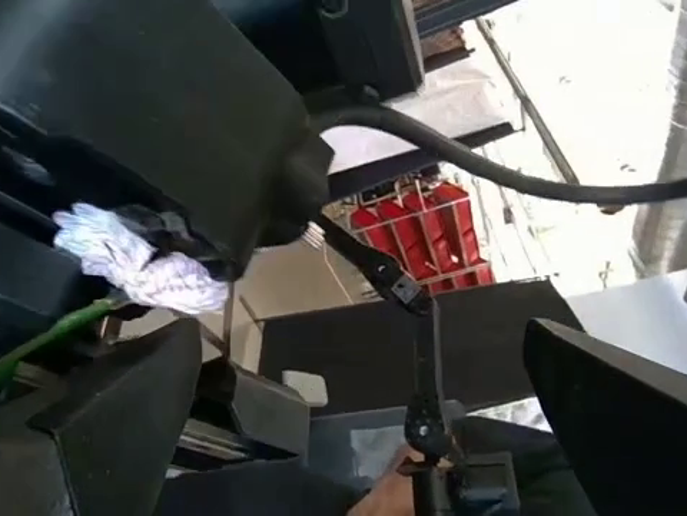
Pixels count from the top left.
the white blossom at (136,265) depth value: 9.2 cm
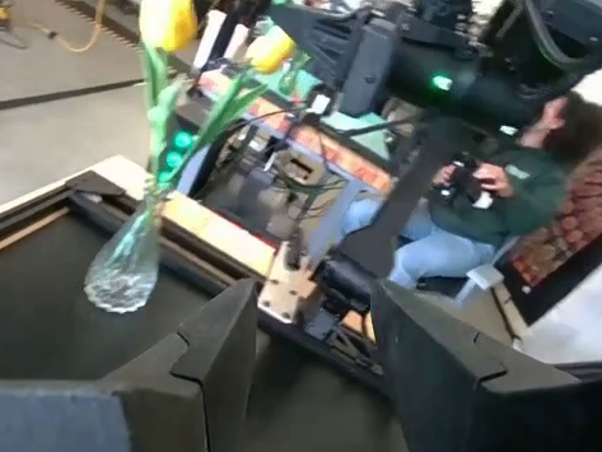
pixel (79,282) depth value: 43.9 cm
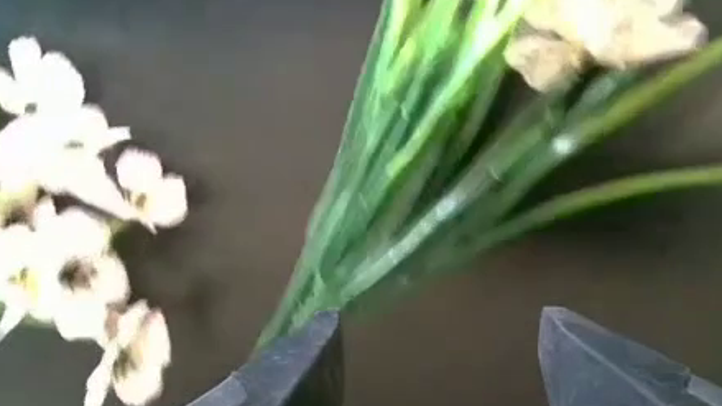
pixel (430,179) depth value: 13.7 cm
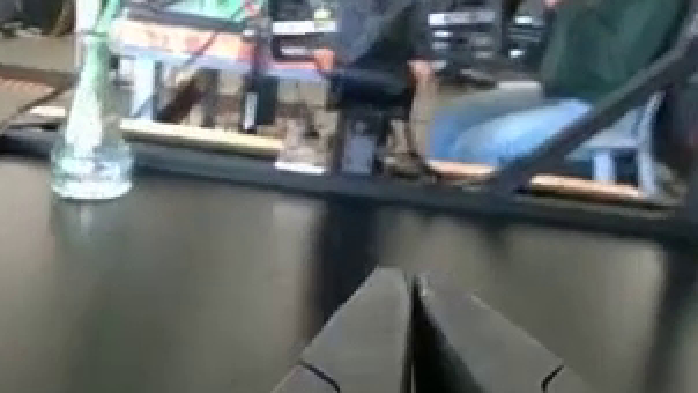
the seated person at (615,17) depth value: 204.9 cm
